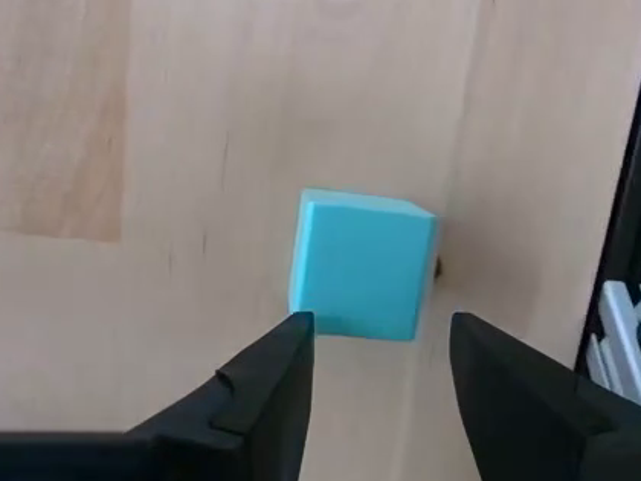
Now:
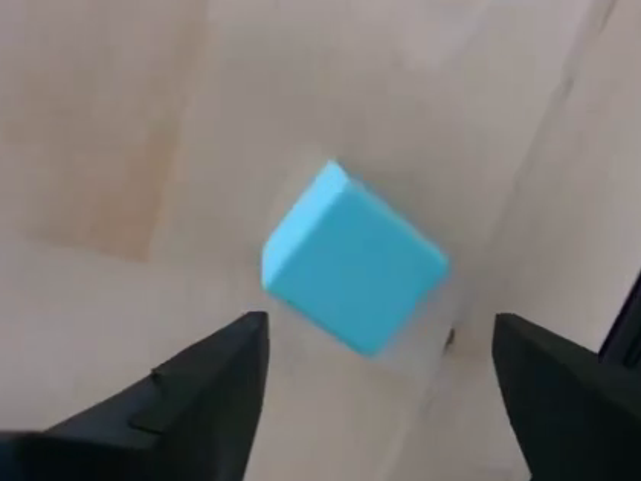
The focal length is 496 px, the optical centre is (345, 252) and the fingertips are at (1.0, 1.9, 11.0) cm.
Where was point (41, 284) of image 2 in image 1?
[28, 277]
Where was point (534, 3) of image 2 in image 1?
out of view
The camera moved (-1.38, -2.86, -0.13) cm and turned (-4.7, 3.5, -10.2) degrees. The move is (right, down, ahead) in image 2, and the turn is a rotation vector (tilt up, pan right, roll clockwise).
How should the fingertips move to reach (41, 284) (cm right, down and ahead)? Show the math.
Same point in image 1: (28, 277)
Lens distortion: small
Without the rotation = (28, 277) rotated by (4.7, -3.5, 10.2) degrees = (-13, 175)
Parallax in y = 175 - 284 = -109 px
Pixels from centre = 175 - 252 = -77 px
Depth = (focal length × move down - pixels from centre × move ahead) / parallax = (496 × (-2.86) - (-77) × (-0.13)) / (-109) = (-1418.56 - 10.01) / (-109) = -1428.57 / (-109) = 13.1 cm
Right of the camera = (x - centre x) × depth / focal length = (41 - 345) × 13.1 / 496 = -8.0 cm
Down from the camera = (y - centre y) × depth / focal length = (284 - 252) × 13.1 / 496 = 0.8 cm
Offset = (right, down, depth) - fingertips = (-8.0, 0.8, 13.1) - (1.0, 1.9, 11.0) = (-9.0, -1.1, 2.1) cm
Between the fingers? no
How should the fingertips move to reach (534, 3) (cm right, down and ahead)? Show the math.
Same point in image 1: out of view, so can't triangulate
Depth ≈ 12.5 cm
Right of the camera = (x - centre x) × depth / focal length = (534 - 345) × 12.5 / 496 = 4.8 cm
Down from the camera = (y - centre y) × depth / focal length = (3 - 252) × 12.5 / 496 = -6.3 cm
Offset = (right, down, depth) - fingertips = (4.8, -6.3, 12.5) - (1.0, 1.9, 11.0) = (3.8, -8.2, 1.5) cm
Between the fingers? no
